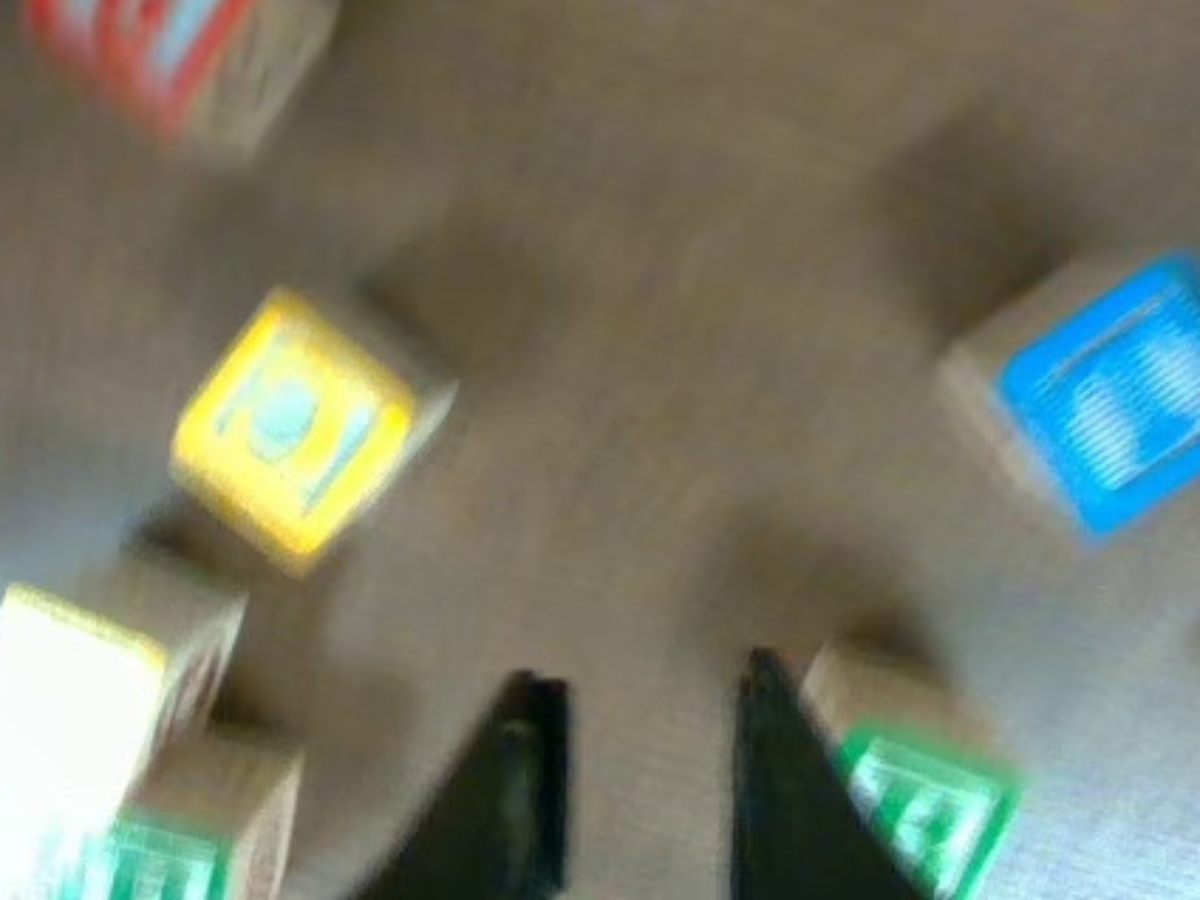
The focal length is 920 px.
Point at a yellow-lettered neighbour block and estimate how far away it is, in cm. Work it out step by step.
Pixel: (318, 406)
Opposite edges: (226, 357), (385, 485)
Apparent size = √((385 − 226)² + (485 − 357)²) = 204 px
Actual size ≈ 3.2 cm
Distance = focal length × actual size / apparent size = 920 × 3.2 / 204 = 14.4 cm
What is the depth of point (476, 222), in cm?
17.1
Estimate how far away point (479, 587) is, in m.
0.179
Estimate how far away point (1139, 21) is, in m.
0.158
